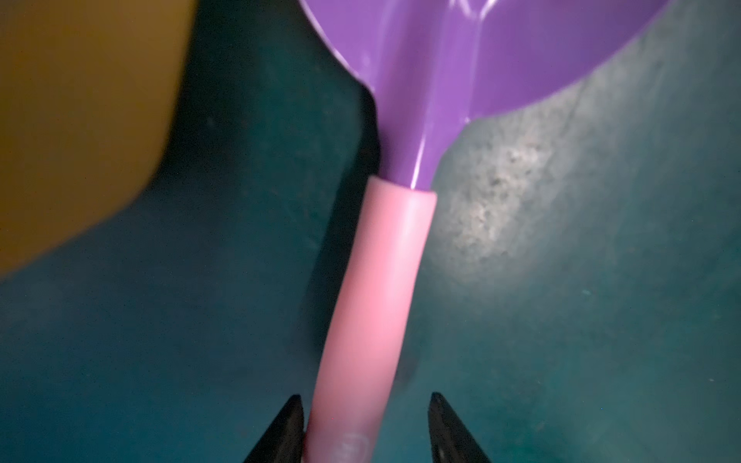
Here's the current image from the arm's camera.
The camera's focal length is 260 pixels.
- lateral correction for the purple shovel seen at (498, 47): 0.026 meters to the right
